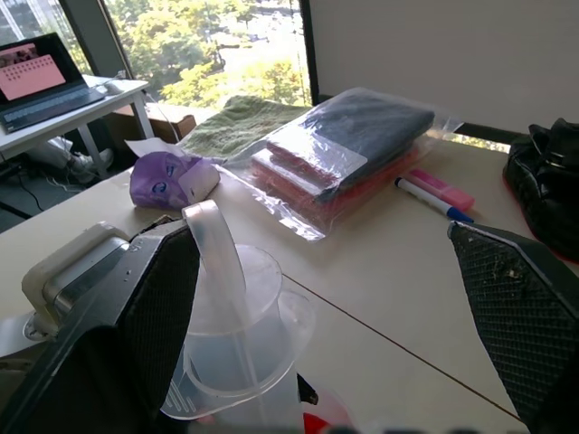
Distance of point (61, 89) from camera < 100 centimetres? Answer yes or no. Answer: No.
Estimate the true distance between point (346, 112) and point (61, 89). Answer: 133.0 centimetres.
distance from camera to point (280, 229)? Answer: 49.9 centimetres.
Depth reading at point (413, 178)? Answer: 52.6 centimetres.
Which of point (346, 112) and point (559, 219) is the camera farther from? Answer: Point (346, 112).
